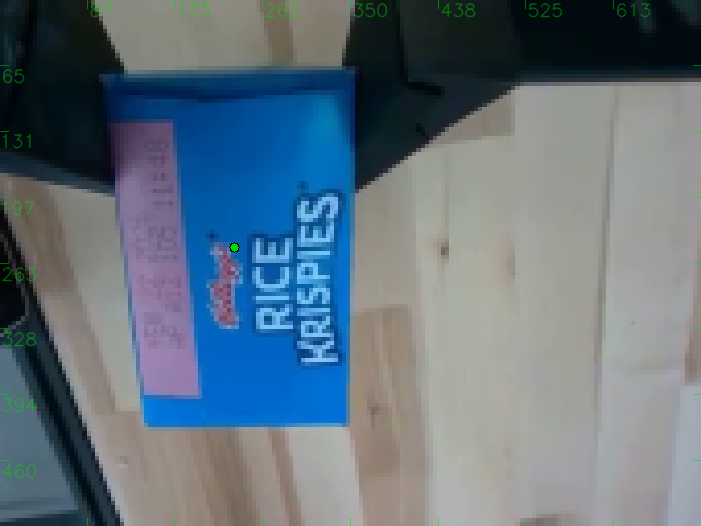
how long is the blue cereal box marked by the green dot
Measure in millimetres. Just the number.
70
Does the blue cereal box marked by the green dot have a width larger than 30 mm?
yes
